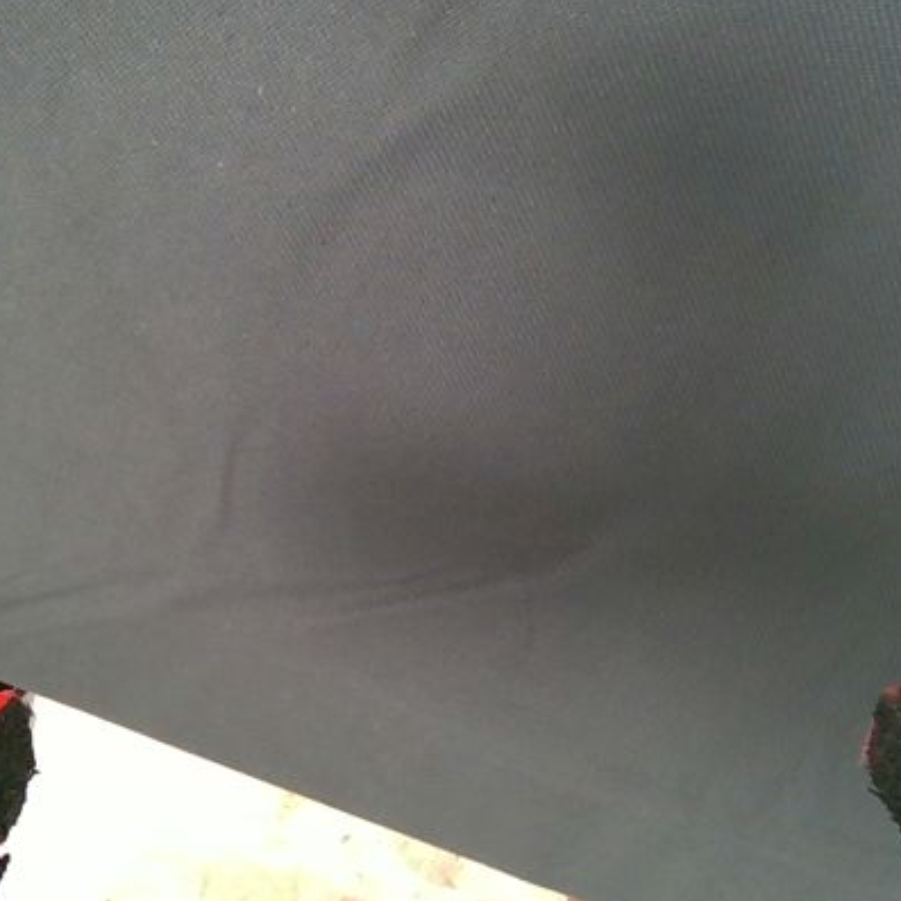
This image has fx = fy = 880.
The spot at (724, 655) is 0.000 m above the table.
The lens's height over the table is 0.163 m.
